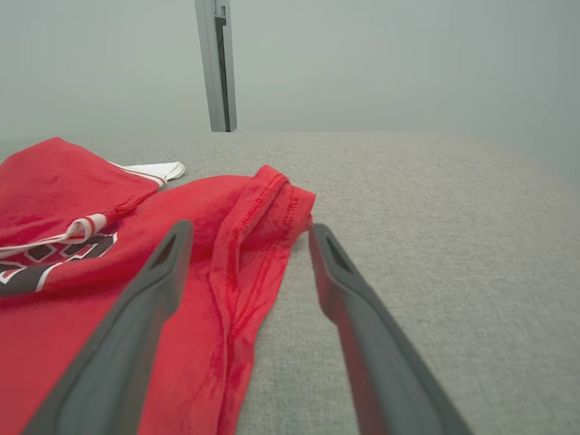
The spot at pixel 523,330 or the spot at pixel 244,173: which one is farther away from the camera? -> spot at pixel 244,173
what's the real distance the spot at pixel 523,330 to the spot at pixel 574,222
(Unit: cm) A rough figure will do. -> 15
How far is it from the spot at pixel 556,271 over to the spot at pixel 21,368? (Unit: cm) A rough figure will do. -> 34
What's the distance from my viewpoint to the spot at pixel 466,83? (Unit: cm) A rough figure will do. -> 66
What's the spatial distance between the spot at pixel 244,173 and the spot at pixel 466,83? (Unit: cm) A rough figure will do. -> 60
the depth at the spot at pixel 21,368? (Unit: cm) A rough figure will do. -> 14
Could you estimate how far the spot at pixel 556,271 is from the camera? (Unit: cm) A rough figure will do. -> 22
